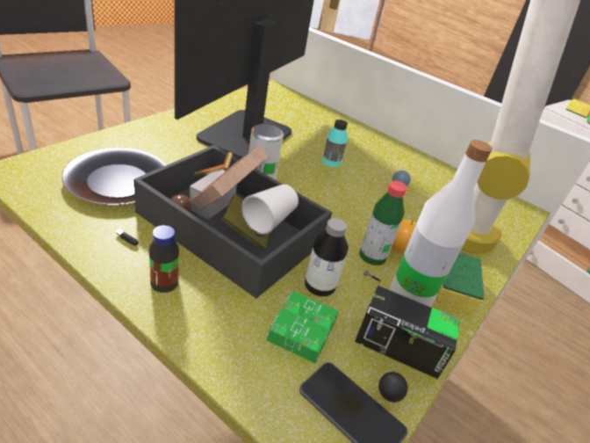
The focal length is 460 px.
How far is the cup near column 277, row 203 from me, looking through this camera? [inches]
30.3

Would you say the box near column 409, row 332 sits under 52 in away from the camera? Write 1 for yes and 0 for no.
1

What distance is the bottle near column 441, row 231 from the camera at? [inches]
26.1

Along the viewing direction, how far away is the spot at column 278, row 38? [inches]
43.0

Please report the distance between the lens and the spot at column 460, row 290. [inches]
30.3

